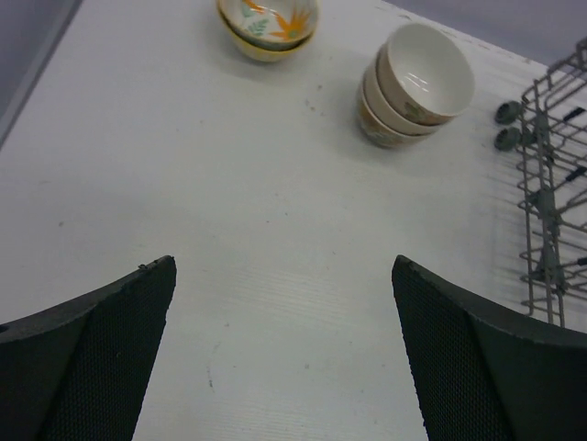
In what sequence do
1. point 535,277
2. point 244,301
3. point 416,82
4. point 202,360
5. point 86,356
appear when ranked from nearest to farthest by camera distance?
1. point 86,356
2. point 202,360
3. point 244,301
4. point 535,277
5. point 416,82

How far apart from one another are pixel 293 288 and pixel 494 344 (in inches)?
12.66

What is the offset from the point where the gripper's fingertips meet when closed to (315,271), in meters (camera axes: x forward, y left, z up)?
(0.249, -0.027, -0.029)

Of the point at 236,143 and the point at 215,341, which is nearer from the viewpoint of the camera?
the point at 215,341

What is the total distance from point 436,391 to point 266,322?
0.28m

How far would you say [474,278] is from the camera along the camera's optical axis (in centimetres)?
44.5

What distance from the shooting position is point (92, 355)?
0.306ft

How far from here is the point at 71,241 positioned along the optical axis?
34.6 cm

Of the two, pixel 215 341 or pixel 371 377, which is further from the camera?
pixel 371 377

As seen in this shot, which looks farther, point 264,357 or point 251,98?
point 251,98

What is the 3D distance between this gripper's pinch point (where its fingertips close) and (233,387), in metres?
0.24

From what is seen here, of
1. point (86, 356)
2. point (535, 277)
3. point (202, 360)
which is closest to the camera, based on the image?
point (86, 356)

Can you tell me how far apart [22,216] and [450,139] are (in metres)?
0.52

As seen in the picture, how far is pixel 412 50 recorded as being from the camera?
41.2 cm

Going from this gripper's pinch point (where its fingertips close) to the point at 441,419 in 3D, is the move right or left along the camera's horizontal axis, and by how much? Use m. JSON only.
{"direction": "right", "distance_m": 0.048}

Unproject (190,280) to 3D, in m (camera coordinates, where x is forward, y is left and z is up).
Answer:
(0.363, 0.111, -0.058)

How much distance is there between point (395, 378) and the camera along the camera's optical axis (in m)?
0.38

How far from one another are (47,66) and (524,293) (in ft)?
2.08

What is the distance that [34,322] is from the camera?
0.282 feet

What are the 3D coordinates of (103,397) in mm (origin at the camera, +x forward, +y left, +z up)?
(98, 54, -48)

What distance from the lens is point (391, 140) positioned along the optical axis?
1.407 feet

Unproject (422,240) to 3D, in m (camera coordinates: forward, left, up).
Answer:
(0.443, -0.153, -0.021)

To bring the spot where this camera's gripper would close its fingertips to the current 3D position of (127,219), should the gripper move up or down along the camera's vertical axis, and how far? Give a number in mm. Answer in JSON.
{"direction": "up", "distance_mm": 29}

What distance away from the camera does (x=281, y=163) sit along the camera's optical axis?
0.43 metres

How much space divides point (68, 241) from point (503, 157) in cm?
56.6

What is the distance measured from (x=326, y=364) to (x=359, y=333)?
50 millimetres

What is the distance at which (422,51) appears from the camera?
419mm
